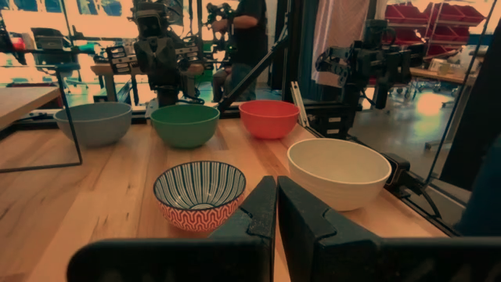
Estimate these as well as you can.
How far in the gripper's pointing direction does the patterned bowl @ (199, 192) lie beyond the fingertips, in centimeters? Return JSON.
{"result_cm": 24.2}
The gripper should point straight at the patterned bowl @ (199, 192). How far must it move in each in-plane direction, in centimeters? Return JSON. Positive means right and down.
{"right_cm": -9.3, "down_cm": 14.7}
